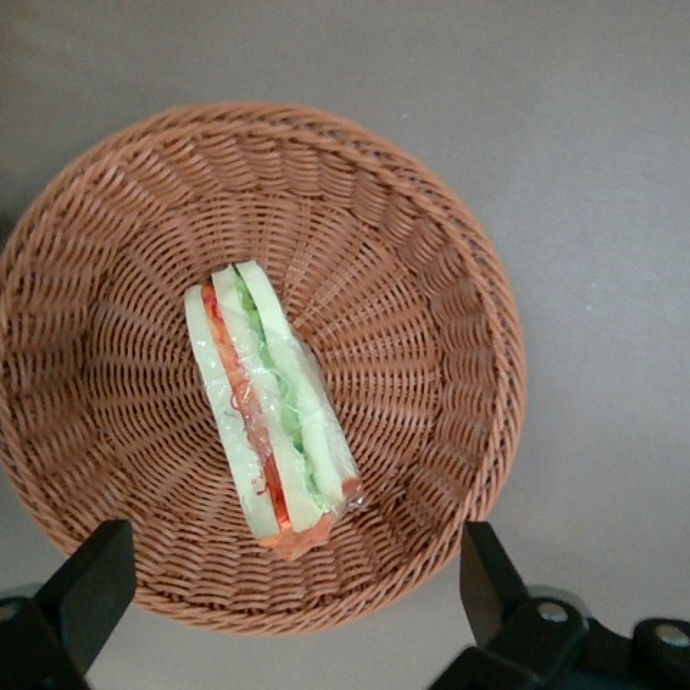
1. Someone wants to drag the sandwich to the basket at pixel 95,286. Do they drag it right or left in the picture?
left
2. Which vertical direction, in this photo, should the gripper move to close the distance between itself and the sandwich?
up
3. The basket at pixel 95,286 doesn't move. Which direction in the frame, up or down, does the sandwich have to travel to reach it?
up
